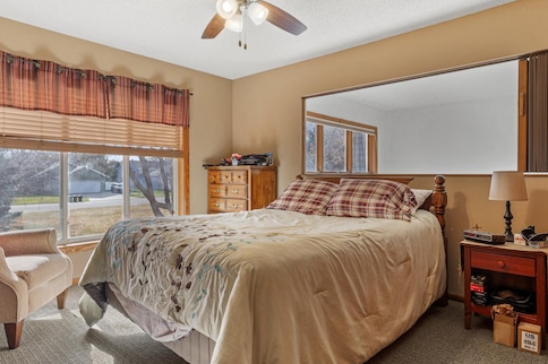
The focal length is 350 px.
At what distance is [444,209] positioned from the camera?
2.99 m

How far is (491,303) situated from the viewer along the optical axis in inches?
98.3

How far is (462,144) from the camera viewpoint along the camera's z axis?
119 inches

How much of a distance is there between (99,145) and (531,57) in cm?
409

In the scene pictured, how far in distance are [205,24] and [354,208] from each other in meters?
2.15

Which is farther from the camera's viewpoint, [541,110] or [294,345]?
[541,110]

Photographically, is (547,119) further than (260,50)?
No

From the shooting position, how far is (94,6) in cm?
291

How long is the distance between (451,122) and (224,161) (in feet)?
9.06

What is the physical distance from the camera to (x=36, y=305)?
2487 mm

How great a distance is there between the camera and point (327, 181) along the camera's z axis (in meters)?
3.85

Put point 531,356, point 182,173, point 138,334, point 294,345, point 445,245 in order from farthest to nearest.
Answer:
point 182,173
point 445,245
point 138,334
point 531,356
point 294,345

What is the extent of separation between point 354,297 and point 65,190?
3.19 meters

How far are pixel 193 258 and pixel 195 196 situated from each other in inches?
118

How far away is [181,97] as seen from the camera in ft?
14.4

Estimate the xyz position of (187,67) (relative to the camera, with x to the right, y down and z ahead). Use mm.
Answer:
(-1105, -1475, 4512)

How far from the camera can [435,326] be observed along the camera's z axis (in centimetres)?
258

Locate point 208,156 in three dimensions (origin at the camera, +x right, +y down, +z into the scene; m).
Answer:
(-0.88, -0.35, 4.80)

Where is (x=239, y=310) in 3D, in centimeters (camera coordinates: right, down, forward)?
(-13, 49, 138)

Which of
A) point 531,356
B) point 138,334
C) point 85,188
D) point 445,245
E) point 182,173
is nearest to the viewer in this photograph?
point 531,356

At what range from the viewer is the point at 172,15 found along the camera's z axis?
3036 mm

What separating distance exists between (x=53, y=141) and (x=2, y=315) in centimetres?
185

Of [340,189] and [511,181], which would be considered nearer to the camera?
[511,181]
